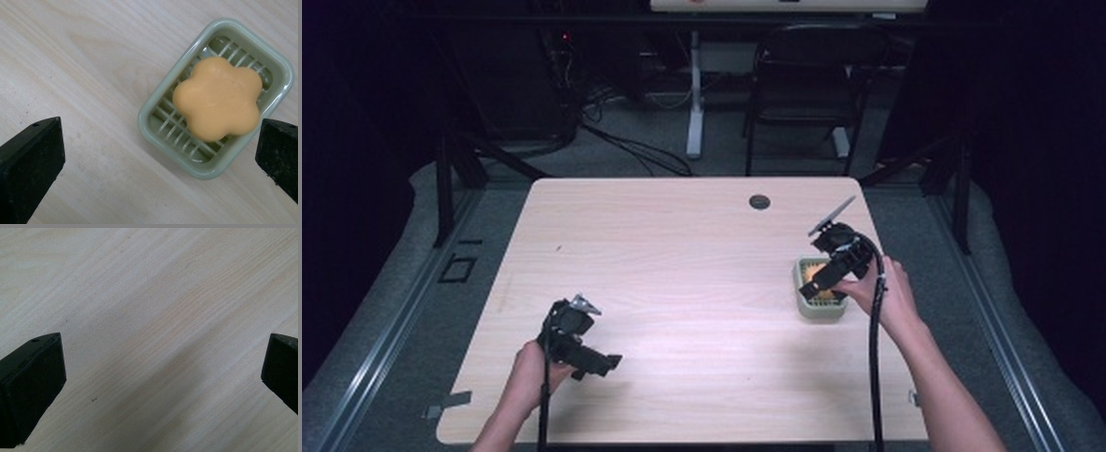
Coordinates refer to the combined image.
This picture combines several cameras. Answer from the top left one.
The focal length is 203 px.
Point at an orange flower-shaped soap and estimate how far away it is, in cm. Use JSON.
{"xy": [219, 98], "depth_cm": 14.7}
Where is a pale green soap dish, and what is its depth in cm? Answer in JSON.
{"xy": [164, 130], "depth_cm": 19.1}
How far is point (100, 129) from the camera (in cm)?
20.3
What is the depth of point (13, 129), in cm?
20.8
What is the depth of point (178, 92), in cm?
15.5
